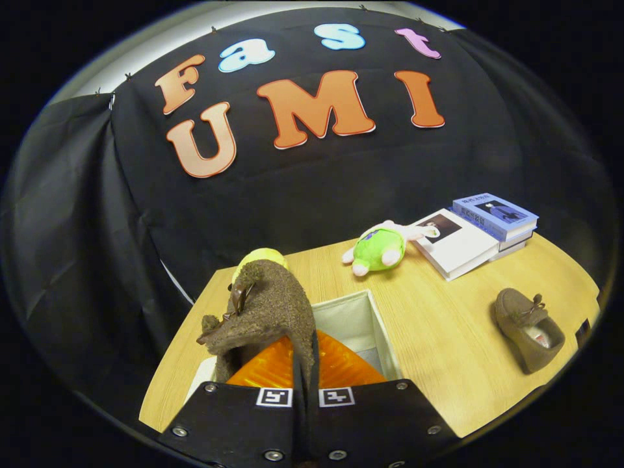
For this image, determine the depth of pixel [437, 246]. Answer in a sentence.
Looking through the camera, pixel [437, 246] is about 486 millimeters away.
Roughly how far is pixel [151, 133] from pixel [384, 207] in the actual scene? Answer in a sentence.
The distance from pixel [151, 133] to pixel [384, 207] is 1089 millimeters.
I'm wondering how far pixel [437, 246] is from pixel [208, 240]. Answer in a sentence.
Pixel [208, 240] and pixel [437, 246] sit about 865 millimeters from each other.
